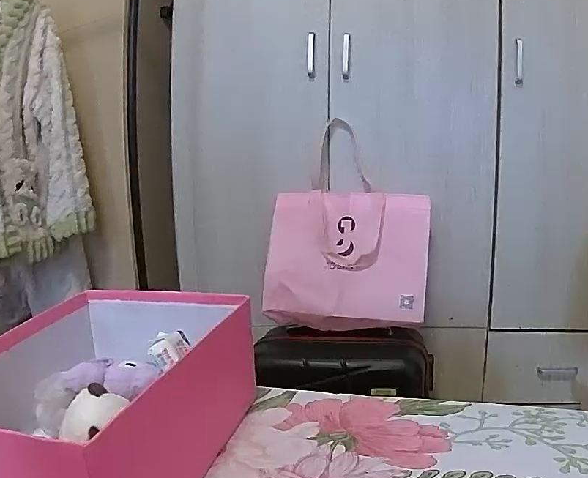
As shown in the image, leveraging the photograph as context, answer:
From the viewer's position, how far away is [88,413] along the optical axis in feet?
1.276

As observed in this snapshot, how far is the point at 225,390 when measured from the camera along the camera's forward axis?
0.470 m

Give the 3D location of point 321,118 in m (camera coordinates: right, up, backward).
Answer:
(0.050, 0.256, -1.142)

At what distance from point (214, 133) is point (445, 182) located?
0.508 metres

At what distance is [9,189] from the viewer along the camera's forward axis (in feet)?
3.661

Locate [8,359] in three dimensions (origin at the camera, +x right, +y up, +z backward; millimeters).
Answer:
(-273, -94, -456)

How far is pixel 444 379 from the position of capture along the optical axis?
3.893 ft

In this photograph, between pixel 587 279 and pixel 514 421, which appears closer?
pixel 514 421

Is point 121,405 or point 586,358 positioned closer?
point 121,405

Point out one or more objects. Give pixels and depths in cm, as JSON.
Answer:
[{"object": "bare cloth", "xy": [469, 457], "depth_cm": 41.6}, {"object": "box", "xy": [117, 435], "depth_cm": 29.7}, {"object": "black suitcase", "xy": [344, 361], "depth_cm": 98.7}, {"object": "grey wardrobe", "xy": [417, 69], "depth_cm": 108.8}, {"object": "pink tote bag", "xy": [348, 259], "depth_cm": 105.5}]

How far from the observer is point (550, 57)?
3.378 ft

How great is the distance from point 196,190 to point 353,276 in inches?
16.46

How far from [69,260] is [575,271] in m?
1.230

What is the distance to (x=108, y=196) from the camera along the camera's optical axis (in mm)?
1375

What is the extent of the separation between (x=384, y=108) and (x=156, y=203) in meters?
0.662

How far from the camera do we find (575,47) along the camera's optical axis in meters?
1.015

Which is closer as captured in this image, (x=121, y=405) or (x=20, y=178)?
(x=121, y=405)

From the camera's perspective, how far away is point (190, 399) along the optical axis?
39.5cm
